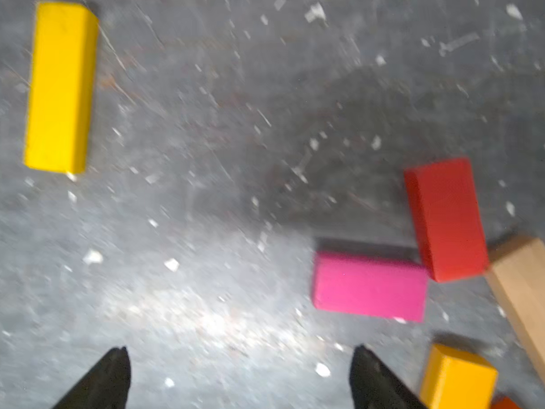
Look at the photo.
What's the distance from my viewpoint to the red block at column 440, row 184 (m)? Around 0.165 m.
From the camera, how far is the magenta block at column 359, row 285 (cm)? Around 17.0 cm.
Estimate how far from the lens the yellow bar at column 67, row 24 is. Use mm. Around 173 mm.
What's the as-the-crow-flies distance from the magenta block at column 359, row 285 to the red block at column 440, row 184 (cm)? Around 6.8 cm.
